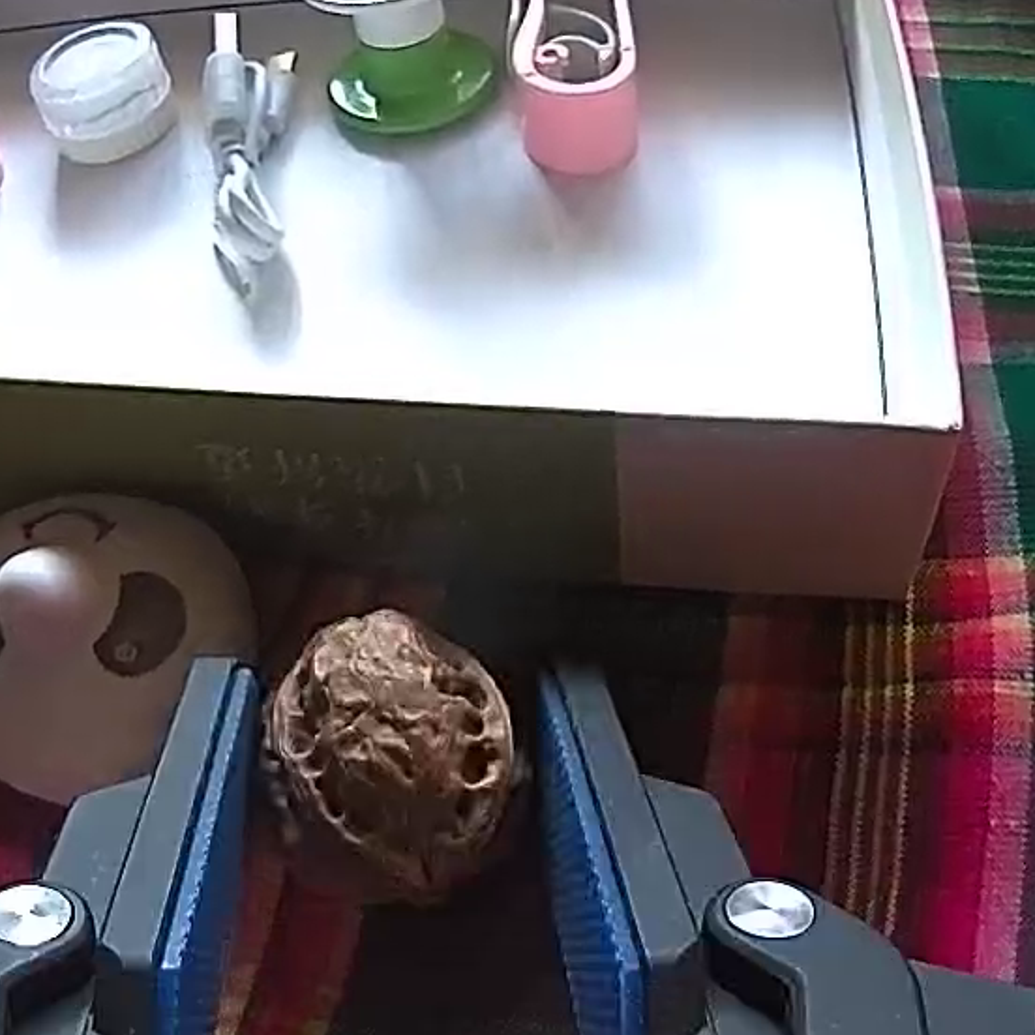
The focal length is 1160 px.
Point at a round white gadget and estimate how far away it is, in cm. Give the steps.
Pixel: (104, 89)
Edges: (39, 119), (168, 67)
Apparent size = sqrt((168 - 39)**2 + (119 - 67)**2) = 139 px
Physical size ~ 2.8 cm
Distance = focal length * physical size / apparent size = 1160 * 2.8 / 139 = 23.4 cm
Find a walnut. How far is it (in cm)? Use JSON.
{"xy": [394, 773], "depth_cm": 10.5}
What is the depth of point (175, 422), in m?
0.136
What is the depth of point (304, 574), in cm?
15.4
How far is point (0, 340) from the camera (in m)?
0.198
